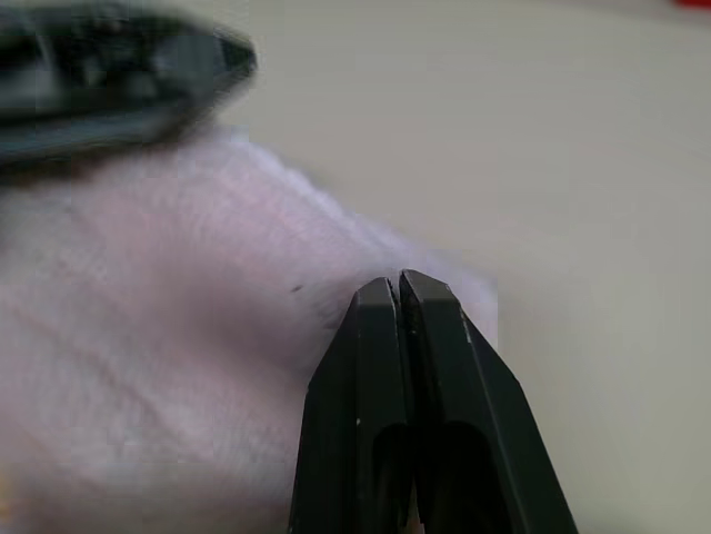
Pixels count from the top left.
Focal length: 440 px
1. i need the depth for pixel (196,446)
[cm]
7.5
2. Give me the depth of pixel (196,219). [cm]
10.3
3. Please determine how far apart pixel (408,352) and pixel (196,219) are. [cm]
6.0
